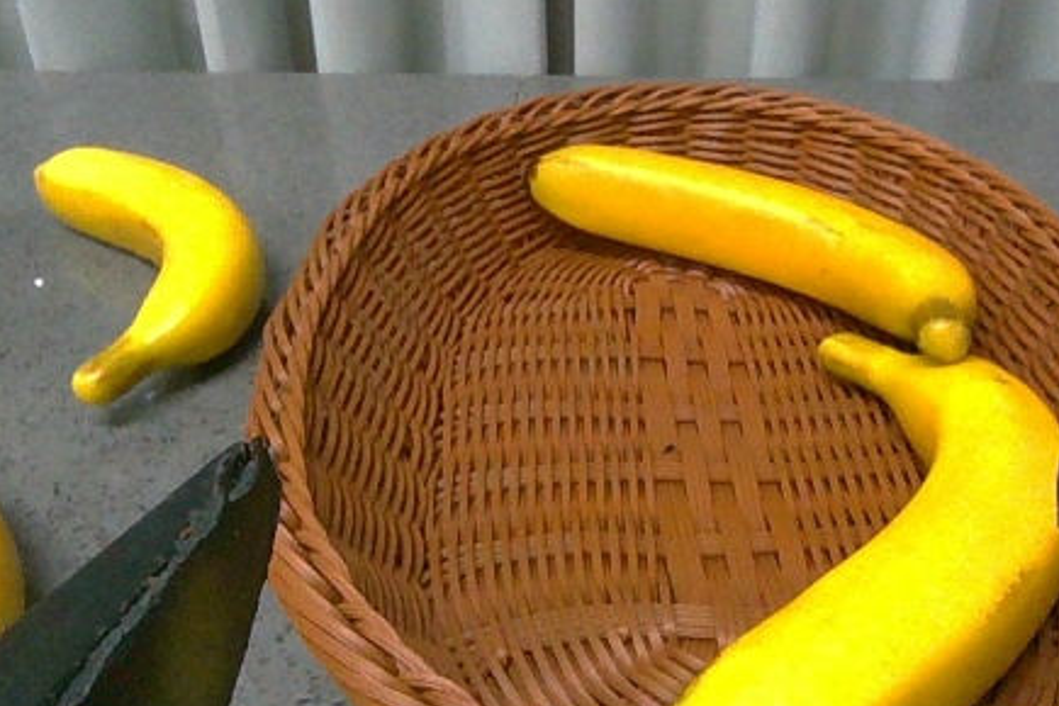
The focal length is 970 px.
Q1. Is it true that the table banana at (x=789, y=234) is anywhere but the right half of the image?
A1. No.

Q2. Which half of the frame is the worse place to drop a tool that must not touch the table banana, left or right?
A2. Right.

